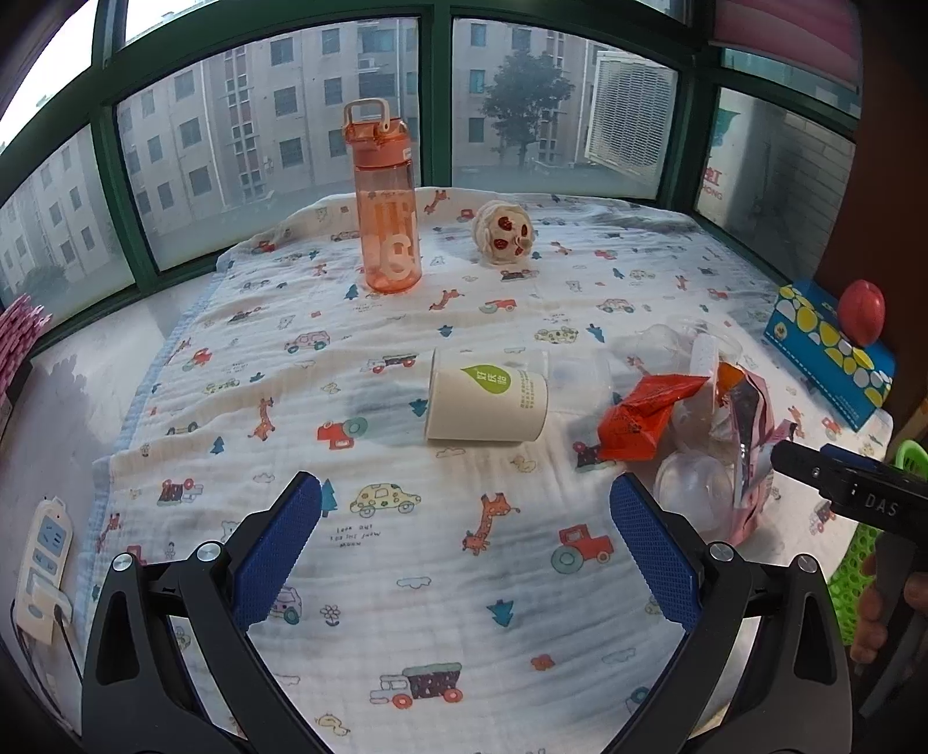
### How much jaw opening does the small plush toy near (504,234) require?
It measures about 8.4 cm.

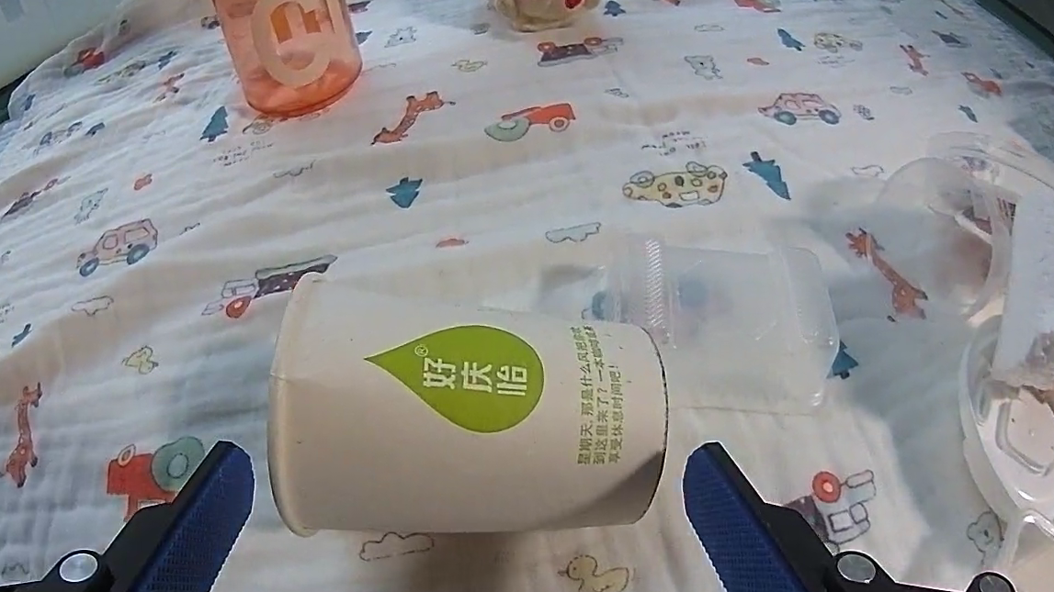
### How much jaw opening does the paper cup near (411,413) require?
It measures about 5.0 cm.

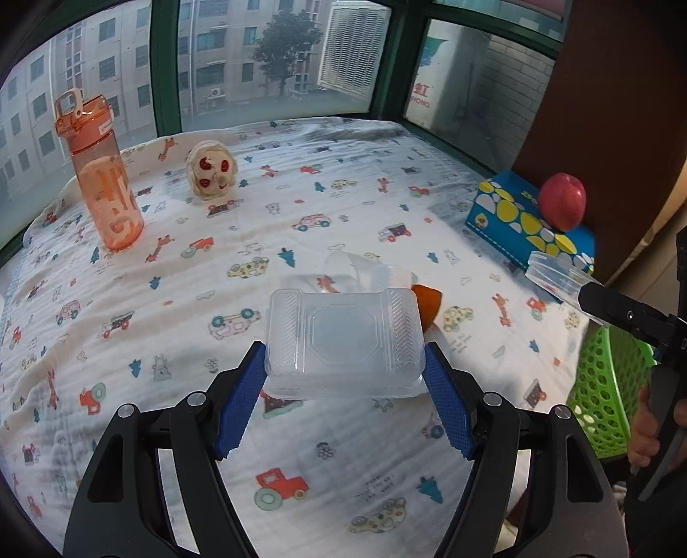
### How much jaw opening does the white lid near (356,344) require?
It measures about 4.9 cm.

